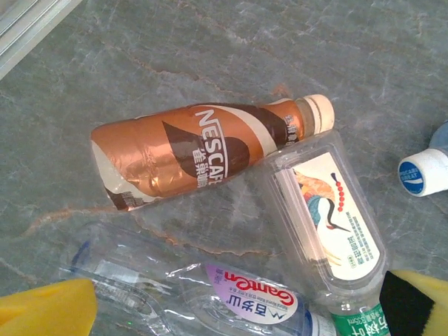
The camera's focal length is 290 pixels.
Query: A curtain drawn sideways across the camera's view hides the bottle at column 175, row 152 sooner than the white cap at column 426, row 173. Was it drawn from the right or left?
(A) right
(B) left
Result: B
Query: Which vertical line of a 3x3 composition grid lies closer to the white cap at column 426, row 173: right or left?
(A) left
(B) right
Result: B
